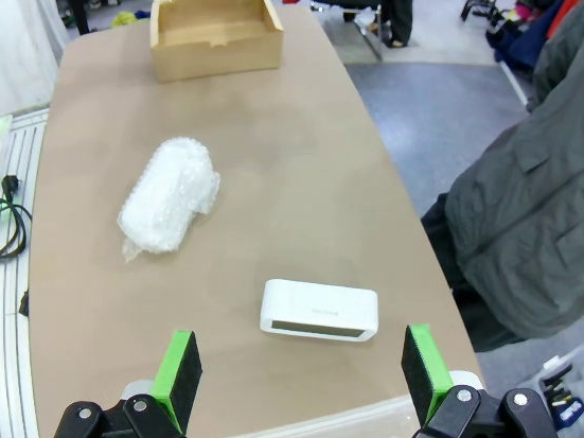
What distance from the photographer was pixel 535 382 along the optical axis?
124.4 cm

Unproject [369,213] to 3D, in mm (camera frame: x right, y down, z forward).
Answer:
(117, -8, 577)

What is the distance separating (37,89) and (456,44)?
2.756 m

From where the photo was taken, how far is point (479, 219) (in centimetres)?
61.4

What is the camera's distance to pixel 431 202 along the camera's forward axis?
1.741 metres

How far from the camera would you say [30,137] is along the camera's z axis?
764 mm

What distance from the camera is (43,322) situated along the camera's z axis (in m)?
0.443

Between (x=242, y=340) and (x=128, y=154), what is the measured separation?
1.169ft

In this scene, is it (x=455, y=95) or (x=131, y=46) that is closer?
(x=131, y=46)

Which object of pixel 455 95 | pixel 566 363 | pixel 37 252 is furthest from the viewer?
pixel 455 95

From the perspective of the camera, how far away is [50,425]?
37.4 cm

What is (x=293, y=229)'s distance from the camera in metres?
0.552

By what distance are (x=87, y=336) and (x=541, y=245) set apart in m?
0.657

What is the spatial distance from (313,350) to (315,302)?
0.083m

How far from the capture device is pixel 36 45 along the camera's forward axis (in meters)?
1.476

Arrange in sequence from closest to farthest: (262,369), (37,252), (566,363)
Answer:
(262,369) → (37,252) → (566,363)

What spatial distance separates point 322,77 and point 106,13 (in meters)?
2.389

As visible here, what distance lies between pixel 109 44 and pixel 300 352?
0.758 meters

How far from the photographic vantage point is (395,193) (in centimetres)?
60.0

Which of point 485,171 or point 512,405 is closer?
point 512,405

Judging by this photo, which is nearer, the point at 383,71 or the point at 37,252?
the point at 37,252

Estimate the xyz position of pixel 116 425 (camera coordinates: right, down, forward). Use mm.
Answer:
(-47, 55, 85)

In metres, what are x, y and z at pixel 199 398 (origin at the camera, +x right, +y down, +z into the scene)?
(-0.112, 0.216, 0.424)
